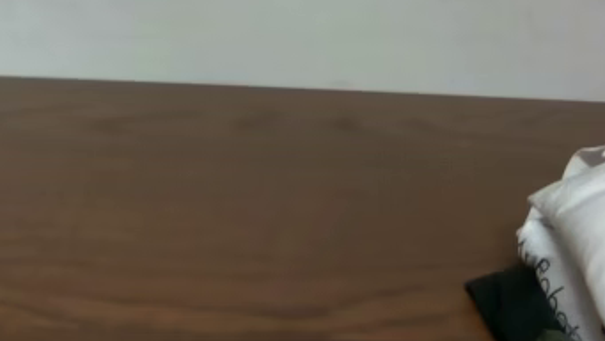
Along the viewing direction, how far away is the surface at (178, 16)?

Roughly 56.5cm.

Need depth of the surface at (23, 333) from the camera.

Roughly 30.2cm.

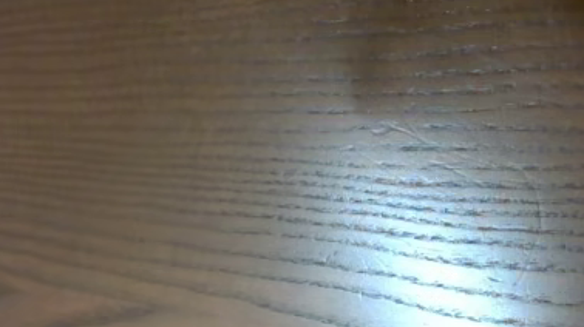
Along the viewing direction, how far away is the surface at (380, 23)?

Roughly 13.9cm.

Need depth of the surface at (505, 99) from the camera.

Roughly 13.1cm.

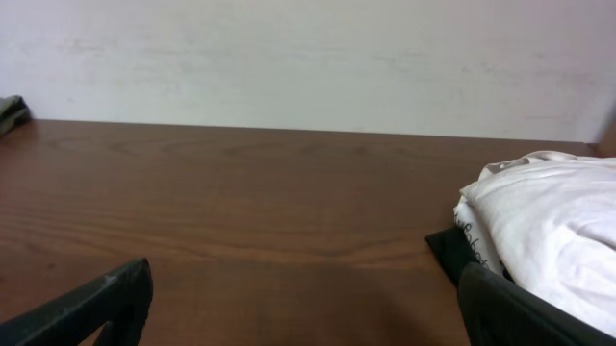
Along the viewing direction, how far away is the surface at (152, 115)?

Roughly 61.1cm.

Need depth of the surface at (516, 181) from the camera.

Roughly 27.0cm.

